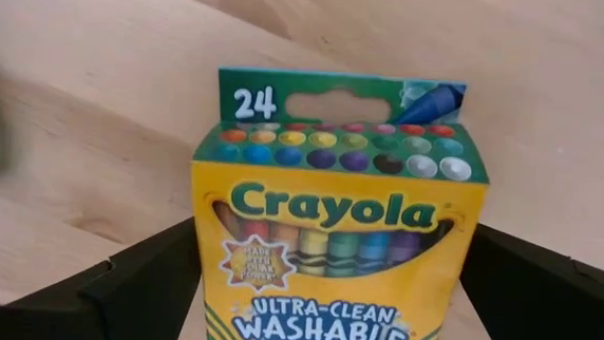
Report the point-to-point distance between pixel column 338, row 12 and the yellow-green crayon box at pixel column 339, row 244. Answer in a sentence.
The 3D distance between pixel column 338, row 12 and the yellow-green crayon box at pixel column 339, row 244 comes to 6.1 cm.
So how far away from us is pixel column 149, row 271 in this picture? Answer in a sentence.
In camera coordinates, pixel column 149, row 271 has a depth of 7.2 cm.
